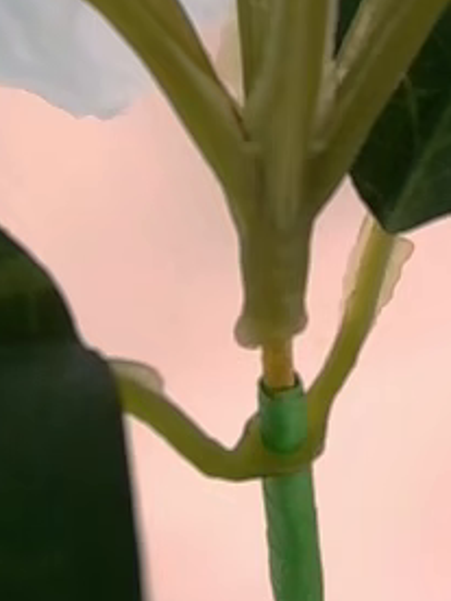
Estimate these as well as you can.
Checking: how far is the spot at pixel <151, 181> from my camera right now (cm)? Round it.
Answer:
18 centimeters
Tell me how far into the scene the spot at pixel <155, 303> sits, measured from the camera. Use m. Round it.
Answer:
0.19 meters
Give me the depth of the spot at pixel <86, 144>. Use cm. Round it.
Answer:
18 centimeters
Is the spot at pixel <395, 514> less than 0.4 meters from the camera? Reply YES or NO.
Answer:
YES
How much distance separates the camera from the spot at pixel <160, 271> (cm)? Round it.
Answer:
19 centimeters
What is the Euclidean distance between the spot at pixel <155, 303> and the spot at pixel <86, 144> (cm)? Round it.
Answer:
4 centimeters
